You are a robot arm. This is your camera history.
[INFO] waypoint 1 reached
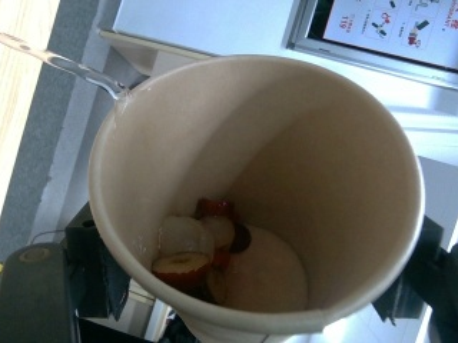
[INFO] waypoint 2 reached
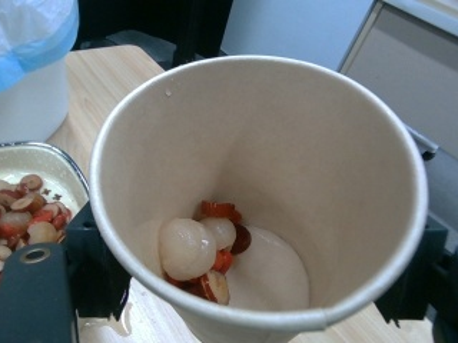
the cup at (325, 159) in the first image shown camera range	10.2cm
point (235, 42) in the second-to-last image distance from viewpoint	142.7cm
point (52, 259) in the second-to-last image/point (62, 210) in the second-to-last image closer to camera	Point (52, 259) in the second-to-last image
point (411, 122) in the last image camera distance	130.6cm
